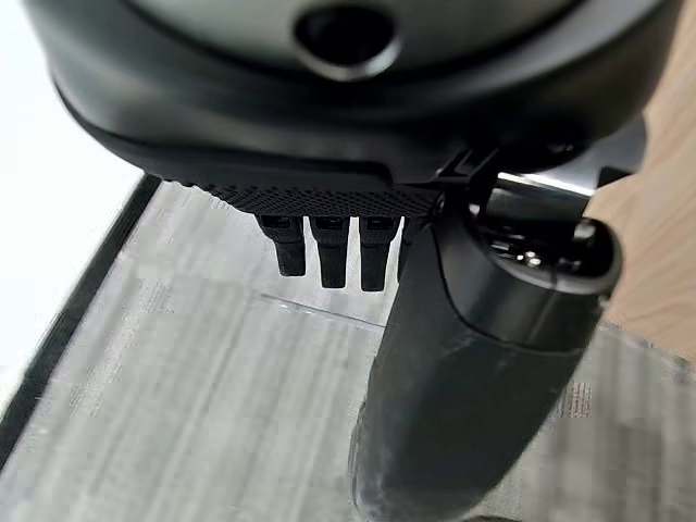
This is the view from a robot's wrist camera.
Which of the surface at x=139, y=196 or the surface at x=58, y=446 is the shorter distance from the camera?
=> the surface at x=58, y=446
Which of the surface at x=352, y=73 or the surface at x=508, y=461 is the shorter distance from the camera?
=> the surface at x=352, y=73
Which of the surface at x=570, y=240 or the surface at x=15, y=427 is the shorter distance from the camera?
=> the surface at x=570, y=240
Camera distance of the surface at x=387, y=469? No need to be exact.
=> 8 cm
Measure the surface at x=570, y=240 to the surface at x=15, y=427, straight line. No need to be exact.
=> 87 cm
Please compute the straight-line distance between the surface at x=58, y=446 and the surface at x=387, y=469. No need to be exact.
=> 75 cm
